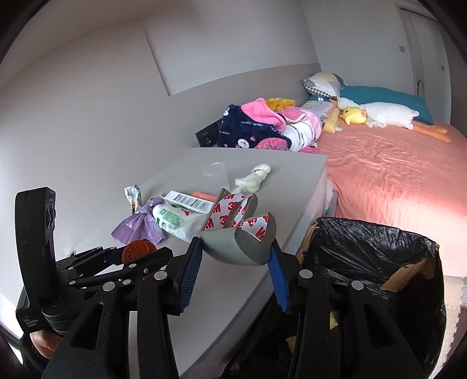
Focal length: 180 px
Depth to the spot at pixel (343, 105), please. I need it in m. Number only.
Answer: 1.178
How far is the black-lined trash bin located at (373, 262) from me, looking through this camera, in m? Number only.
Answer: 0.299
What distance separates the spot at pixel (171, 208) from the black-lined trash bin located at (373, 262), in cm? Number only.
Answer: 45.4
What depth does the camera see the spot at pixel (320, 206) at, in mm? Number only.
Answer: 390
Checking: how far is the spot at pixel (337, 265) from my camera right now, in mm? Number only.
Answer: 375
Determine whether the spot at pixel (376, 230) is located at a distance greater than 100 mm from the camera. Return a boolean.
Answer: True
